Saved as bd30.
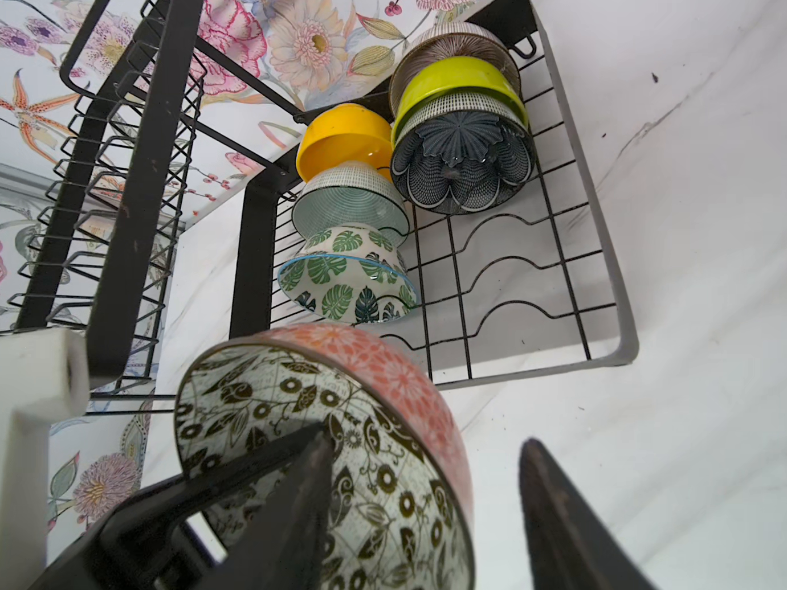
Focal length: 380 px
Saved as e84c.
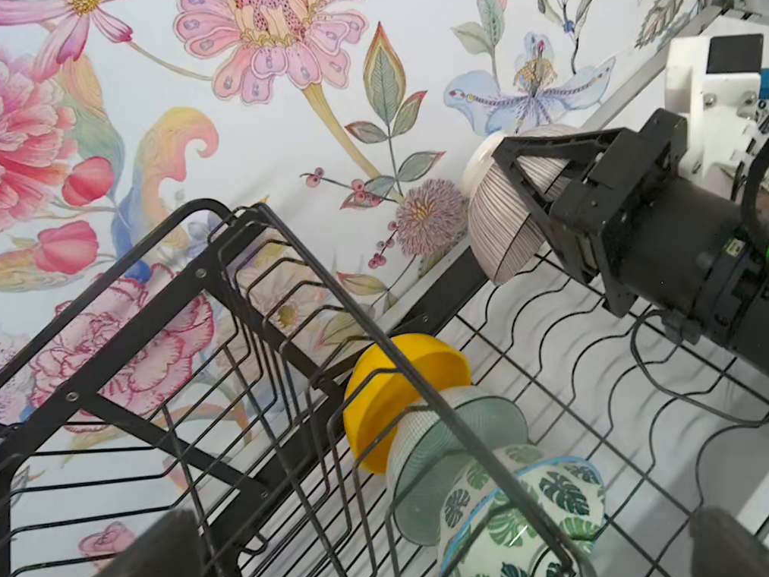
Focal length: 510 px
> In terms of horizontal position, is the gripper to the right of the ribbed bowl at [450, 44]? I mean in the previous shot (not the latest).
No
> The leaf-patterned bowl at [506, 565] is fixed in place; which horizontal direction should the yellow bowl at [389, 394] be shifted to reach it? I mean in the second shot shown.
Right
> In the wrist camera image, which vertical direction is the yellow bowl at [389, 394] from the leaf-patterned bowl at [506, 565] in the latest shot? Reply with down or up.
Up
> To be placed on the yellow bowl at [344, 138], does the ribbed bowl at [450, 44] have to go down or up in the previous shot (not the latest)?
Down
